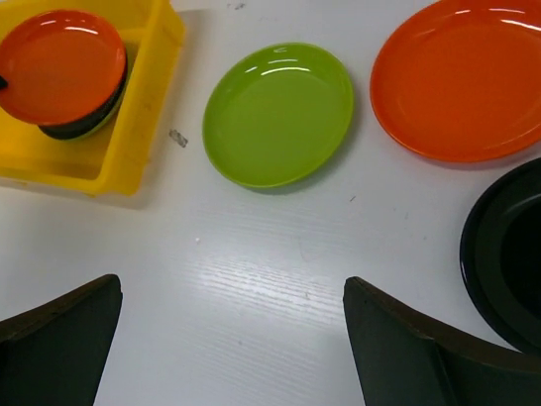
> how far is the green plate seen at (277,118) off the gripper centerline, left or right? Tell me briefly.
About 3.6 cm right, I think.
> Tell me how much farther the gripper must advance to line up with the orange plate seen at (61,59). Answer in a sentence.
That'd be 35.8 cm.
> Would the gripper still be short of the green plate seen at (277,118) after advancing 60 cm in the direction it points?
No
> Give the depth of the black plate seen at (506,252) relative to the camera. Answer in a sentence.
The black plate seen at (506,252) sits about 27.3 cm away.
